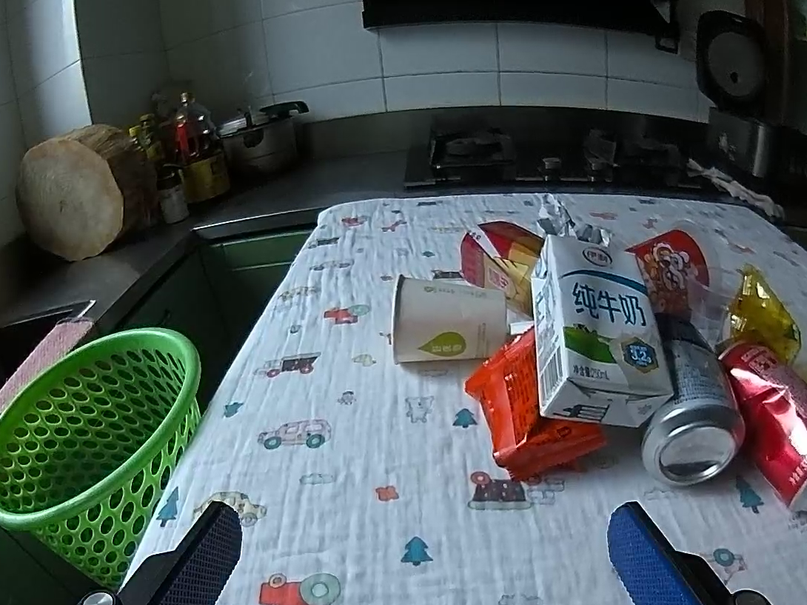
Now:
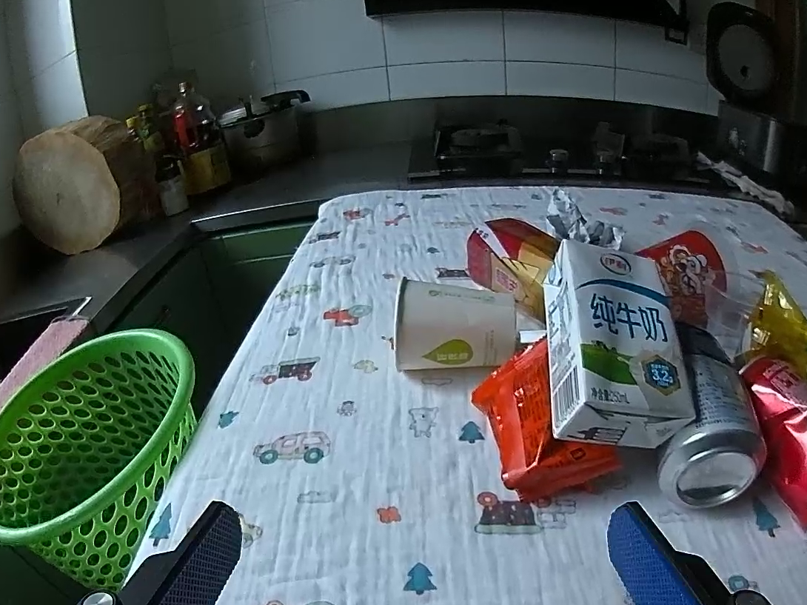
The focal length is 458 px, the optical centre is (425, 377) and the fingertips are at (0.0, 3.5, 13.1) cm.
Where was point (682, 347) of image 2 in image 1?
[661, 332]
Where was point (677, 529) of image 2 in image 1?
[664, 508]
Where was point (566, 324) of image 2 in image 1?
[551, 311]
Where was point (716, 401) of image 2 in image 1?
[694, 380]
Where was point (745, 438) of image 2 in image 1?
[722, 413]
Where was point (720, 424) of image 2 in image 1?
[698, 400]
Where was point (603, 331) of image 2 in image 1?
[585, 316]
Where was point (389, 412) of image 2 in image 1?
[387, 401]
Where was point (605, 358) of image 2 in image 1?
[586, 340]
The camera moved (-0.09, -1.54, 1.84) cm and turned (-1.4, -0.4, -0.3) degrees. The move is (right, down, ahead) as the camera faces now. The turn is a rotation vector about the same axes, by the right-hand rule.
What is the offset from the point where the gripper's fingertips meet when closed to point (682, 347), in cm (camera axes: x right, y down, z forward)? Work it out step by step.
In image 1: (661, 332)
Lens distortion: noticeable, but triangulation still works here
Without the rotation = (661, 332) rotated by (1.4, 0.4, 0.3) degrees = (666, 322)
Disparity in y = 322 - 347 = -25 px
Pixels from centre = 322 - 377 = -55 px
Depth = (focal length · move down - pixels from centre · move ahead) / disparity = (458 · (-1.54) - (-55) · 1.84) / (-25) = (-705.32 - (-101.2)) / (-25) = -604.12 / (-25) = 24.2 cm
Right of the camera ≈ 15.4 cm
Down from the camera ≈ -1.8 cm
Offset = (right, down, depth) - fingertips = (15.4, -1.8, 24.2) - (0.0, 3.5, 13.1) = (15.4, -5.3, 11.1) cm
If I closed now, would that point be between the fingertips? no
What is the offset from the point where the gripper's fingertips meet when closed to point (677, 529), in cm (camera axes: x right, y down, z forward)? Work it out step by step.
In image 1: (664, 508)
Lens distortion: too large to triangulate
Estimated depth ≈ 22.2 cm
Right of the camera ≈ 14.4 cm
Down from the camera ≈ 8.7 cm
Offset = (right, down, depth) - fingertips = (14.4, 8.7, 22.2) - (0.0, 3.5, 13.1) = (14.4, 5.2, 9.1) cm
If I closed now, would that point be between the fingertips? no
